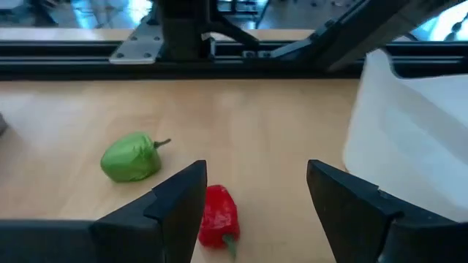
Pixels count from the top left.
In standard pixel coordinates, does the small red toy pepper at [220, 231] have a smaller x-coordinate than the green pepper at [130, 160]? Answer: no
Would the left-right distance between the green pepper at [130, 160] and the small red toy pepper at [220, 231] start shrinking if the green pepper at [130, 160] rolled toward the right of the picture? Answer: yes
